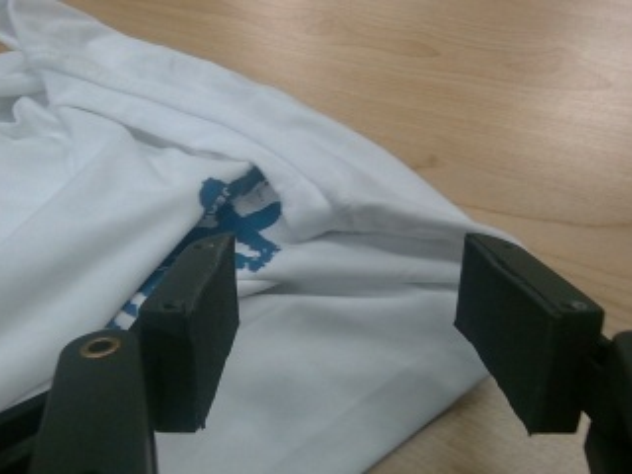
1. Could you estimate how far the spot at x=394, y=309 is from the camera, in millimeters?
108 millimeters
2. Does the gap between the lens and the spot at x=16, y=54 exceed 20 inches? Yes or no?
no
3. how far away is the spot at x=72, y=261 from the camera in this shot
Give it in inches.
4.5 inches
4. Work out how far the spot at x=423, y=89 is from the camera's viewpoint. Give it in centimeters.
17.6 centimeters
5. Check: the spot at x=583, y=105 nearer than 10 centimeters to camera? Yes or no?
no
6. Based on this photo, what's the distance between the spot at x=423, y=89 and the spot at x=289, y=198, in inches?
3.4 inches
